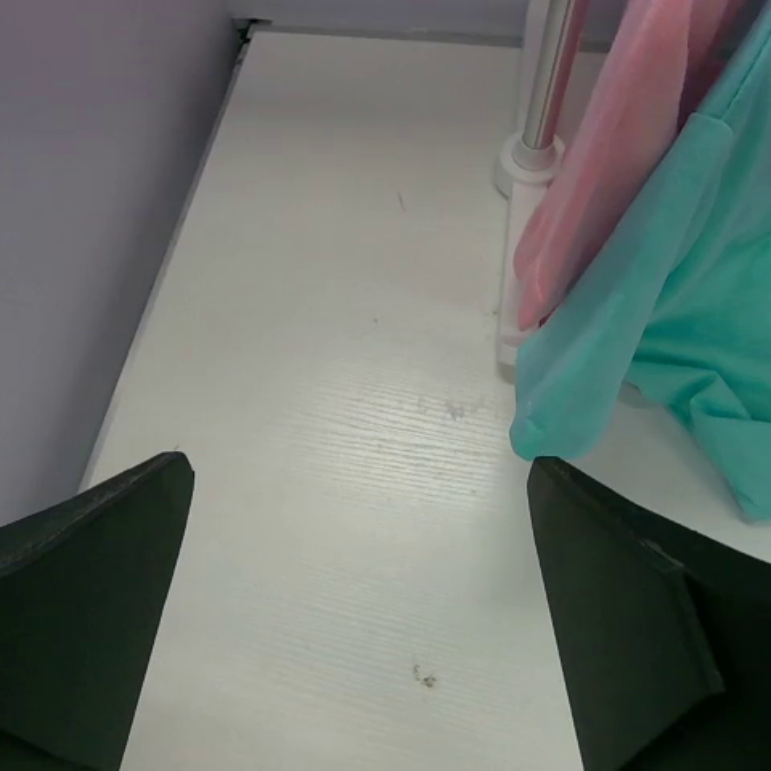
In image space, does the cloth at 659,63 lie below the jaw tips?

no

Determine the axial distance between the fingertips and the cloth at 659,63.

9.8 cm

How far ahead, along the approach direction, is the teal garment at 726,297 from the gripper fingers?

25.5 cm

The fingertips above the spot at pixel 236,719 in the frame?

yes

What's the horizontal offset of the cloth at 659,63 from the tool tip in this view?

right by 8.2 cm

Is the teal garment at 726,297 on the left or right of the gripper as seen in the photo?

right

